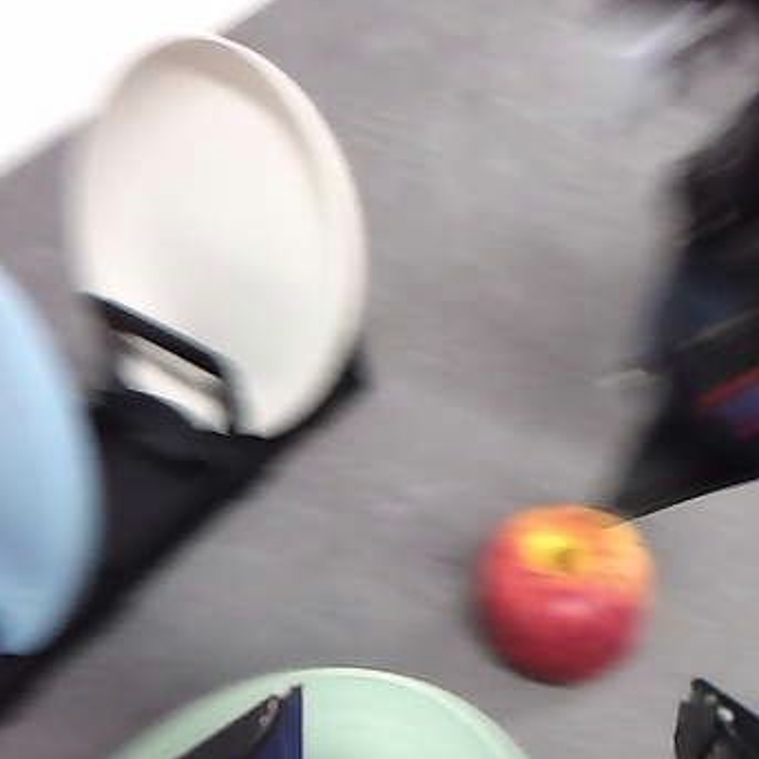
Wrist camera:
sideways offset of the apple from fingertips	3.1 cm right
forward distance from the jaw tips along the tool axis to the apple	26.0 cm
